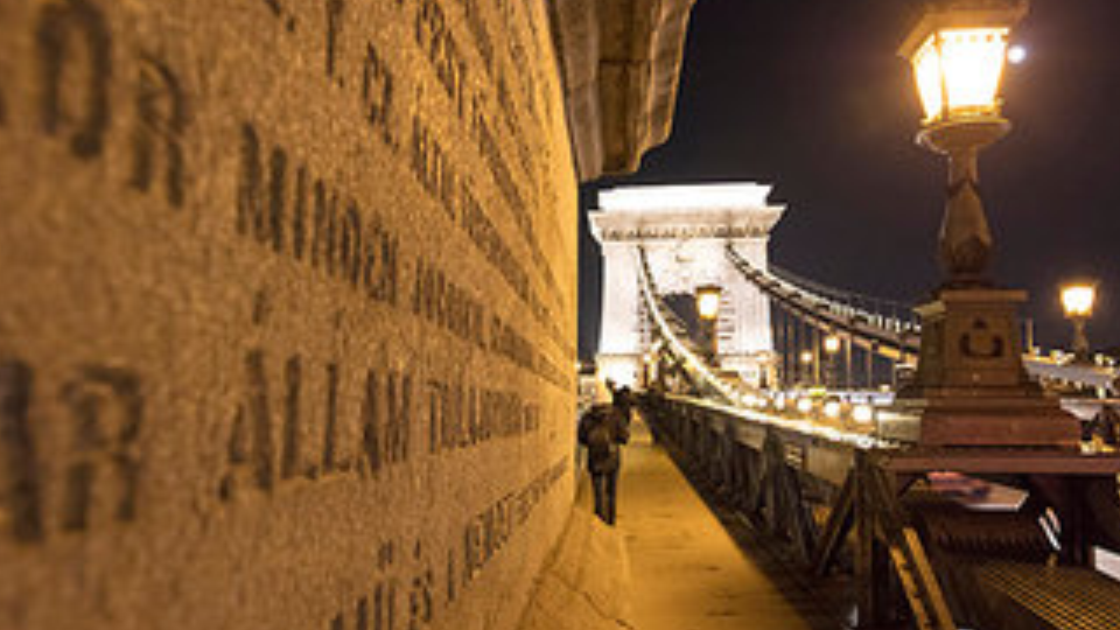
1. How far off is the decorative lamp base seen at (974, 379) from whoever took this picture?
176.5 in.
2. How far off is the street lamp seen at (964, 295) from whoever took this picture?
180.6 in.
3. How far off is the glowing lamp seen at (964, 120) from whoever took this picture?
182.9 in.
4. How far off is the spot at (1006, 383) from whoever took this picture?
176.4 in.
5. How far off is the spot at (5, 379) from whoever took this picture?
44.5 in.
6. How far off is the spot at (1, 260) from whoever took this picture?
44.6 in.
